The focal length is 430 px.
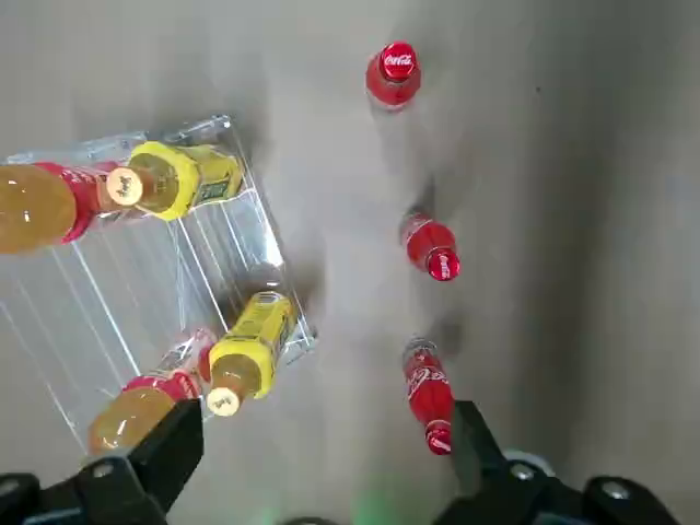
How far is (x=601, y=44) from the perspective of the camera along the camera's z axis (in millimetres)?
475

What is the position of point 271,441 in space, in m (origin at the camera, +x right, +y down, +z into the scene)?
(-0.120, 0.258, 0.631)

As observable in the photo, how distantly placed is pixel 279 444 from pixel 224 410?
11.79 inches

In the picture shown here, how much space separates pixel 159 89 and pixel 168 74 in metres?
0.021

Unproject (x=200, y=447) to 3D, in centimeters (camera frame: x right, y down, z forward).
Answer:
(-5.0, 6.0, 14.1)

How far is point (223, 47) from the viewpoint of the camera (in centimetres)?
49.0

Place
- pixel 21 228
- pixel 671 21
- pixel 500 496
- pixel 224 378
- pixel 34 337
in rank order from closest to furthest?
pixel 500 496 → pixel 21 228 → pixel 224 378 → pixel 671 21 → pixel 34 337

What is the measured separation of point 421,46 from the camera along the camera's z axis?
1.583 feet

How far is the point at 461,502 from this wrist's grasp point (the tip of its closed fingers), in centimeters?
8.3

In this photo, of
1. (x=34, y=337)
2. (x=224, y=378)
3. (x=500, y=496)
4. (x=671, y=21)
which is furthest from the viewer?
(x=34, y=337)

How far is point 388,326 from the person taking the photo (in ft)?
1.889

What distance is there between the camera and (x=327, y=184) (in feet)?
1.733

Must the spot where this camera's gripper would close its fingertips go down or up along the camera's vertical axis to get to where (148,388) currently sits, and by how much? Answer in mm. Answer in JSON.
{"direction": "down", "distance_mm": 56}

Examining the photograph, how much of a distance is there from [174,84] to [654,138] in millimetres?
575

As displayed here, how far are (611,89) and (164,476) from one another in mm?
577

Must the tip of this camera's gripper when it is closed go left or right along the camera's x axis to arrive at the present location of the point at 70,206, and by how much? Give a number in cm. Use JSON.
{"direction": "left", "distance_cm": 20.7}

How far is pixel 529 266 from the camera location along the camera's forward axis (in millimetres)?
547

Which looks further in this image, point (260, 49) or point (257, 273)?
point (257, 273)

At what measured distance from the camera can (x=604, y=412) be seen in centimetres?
59.8

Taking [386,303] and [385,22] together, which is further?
[386,303]

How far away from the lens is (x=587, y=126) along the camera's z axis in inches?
19.63

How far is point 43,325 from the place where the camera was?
59.5cm

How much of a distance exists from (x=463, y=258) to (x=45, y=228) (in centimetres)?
43.9

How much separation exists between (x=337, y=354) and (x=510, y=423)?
0.270 meters

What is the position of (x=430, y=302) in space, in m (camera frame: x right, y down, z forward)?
(0.104, 0.045, 0.564)

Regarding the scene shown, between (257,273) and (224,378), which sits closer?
(224,378)

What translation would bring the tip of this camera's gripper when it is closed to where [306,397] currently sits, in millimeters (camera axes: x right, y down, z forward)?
(-57, 135, 453)
